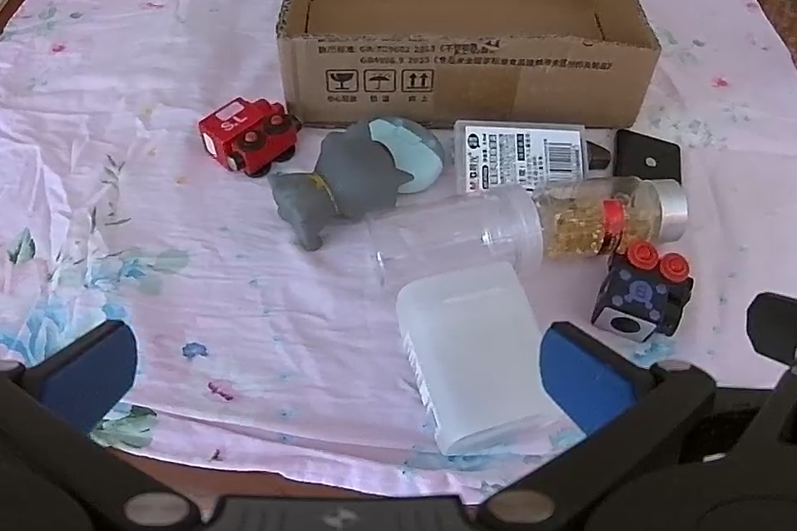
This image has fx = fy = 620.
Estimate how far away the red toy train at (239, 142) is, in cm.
40.0
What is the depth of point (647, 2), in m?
0.533
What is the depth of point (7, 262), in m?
0.354
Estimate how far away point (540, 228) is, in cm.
31.4
